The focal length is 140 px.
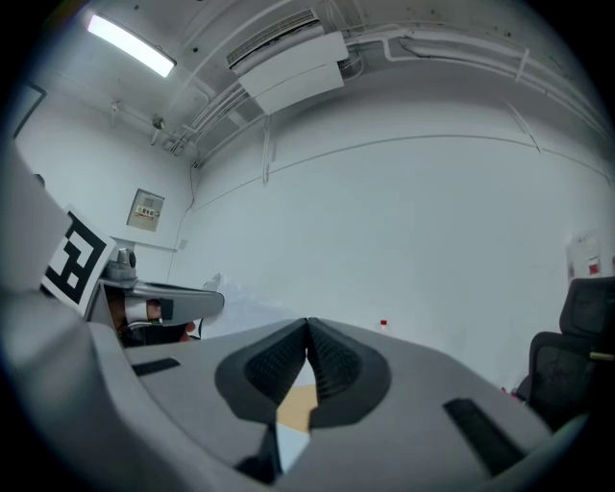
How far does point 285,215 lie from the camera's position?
1.051 metres

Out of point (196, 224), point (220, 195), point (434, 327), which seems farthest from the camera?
point (196, 224)

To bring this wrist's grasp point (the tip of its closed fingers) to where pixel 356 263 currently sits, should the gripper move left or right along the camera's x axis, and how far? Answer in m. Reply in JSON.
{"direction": "right", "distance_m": 0.272}

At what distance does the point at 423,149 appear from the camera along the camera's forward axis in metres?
0.699

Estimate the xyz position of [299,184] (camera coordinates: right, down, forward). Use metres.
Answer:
(-0.078, -0.480, 1.059)

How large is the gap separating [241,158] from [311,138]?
0.952 metres

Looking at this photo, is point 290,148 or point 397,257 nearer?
point 397,257

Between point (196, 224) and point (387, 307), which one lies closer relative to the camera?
point (387, 307)

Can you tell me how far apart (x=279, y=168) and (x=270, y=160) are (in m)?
0.208

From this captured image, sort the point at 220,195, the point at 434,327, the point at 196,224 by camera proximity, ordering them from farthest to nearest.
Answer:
the point at 196,224 → the point at 220,195 → the point at 434,327

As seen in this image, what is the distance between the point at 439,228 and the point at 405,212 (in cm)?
20.8

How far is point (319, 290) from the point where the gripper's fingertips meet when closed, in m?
0.773

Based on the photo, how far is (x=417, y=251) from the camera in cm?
65.5

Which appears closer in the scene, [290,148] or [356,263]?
[356,263]

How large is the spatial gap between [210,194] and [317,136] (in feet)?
5.055

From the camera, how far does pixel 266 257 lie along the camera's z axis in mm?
1059

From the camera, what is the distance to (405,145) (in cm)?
75.7

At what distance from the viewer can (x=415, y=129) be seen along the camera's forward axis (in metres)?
0.733

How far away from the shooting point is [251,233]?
1.176 meters

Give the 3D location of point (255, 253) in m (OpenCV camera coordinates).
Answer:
(-0.434, 0.054, 1.115)

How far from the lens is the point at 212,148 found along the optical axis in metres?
1.779

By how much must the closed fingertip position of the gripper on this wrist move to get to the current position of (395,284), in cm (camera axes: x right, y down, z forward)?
(45.4, 14.7, 57.0)

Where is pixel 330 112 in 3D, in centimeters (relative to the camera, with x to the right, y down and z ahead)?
(20.0, -129.5, 110.3)

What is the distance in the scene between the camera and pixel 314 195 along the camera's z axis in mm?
980

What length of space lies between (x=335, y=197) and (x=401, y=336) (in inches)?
35.40

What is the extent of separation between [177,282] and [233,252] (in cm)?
149.9

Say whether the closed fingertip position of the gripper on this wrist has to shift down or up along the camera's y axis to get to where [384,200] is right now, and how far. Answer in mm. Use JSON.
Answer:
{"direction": "up", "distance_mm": 323}
